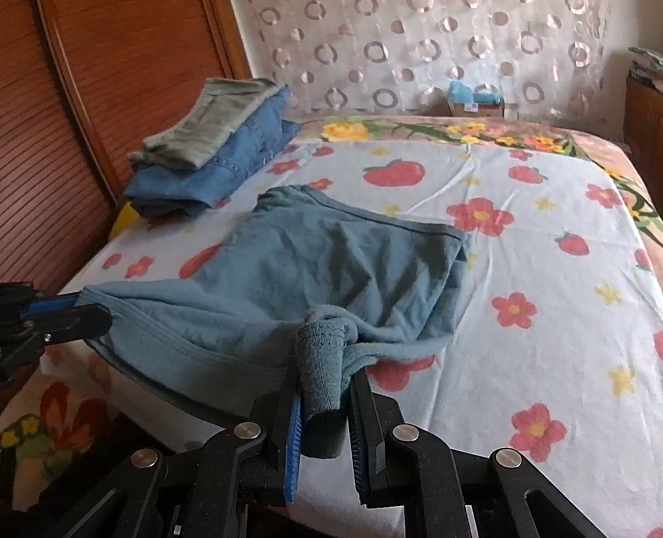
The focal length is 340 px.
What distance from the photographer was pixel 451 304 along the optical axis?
0.748 feet

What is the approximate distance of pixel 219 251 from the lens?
0.315 meters

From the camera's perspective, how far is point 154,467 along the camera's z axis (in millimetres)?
60

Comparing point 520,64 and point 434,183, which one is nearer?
point 434,183

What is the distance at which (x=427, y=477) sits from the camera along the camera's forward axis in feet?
0.201

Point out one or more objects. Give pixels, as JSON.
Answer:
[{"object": "wooden headboard", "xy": [3, 107]}]

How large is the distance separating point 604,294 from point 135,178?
1.743ft

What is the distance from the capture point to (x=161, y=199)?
38.2 centimetres

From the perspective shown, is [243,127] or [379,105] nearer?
[243,127]

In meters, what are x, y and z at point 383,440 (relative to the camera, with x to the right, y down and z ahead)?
(0.013, 0.043, 0.076)

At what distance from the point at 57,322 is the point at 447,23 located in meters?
2.156

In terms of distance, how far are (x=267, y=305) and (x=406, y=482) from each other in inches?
8.14

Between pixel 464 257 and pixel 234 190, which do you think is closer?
pixel 464 257

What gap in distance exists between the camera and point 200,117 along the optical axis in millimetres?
436

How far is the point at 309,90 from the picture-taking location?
2.084 m

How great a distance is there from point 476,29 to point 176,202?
1974 millimetres

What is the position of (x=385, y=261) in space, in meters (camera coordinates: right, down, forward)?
(0.044, -0.007, 0.273)

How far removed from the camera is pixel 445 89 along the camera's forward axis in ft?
5.881
